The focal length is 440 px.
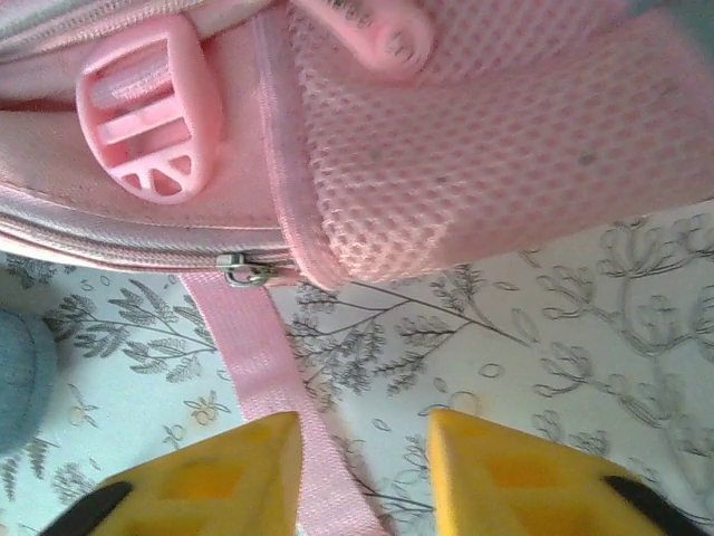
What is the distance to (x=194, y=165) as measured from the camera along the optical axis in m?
0.100

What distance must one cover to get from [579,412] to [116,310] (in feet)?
0.574

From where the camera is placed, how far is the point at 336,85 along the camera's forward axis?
9.3 centimetres

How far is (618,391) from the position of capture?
0.123 meters

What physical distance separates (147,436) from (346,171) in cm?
14.2

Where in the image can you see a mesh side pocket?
(469,145)

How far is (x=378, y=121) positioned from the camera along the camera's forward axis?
0.090 meters

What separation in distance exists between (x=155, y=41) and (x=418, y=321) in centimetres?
10.4

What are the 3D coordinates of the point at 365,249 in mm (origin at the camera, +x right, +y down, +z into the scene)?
(1, -4, 90)

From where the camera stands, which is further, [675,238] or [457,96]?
[675,238]

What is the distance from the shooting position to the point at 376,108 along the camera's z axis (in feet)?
0.297

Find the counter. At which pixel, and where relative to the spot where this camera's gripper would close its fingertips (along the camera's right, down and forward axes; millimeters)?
(537, 335), offset (52, -15, 37)

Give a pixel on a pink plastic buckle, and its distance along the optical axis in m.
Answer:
[144,107], 0.099 m

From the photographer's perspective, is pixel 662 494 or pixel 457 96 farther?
pixel 662 494

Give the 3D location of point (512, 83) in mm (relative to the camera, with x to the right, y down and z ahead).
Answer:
(31, -37, 87)

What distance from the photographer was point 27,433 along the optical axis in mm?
175

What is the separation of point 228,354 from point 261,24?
4.39 inches

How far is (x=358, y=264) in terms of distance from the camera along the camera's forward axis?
92 millimetres

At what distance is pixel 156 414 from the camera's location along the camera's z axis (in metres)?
0.169

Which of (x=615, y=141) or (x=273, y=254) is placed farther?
(x=273, y=254)
